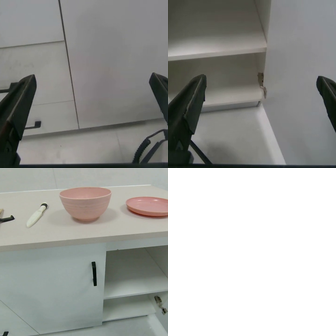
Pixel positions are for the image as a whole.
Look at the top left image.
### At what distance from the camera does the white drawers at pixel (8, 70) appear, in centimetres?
34.7 cm

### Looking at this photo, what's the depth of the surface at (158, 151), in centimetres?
66.9 cm

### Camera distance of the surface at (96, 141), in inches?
27.7 in

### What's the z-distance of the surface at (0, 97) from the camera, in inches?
16.4 in

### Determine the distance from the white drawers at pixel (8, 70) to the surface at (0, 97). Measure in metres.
0.113 m

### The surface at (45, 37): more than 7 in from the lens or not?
yes

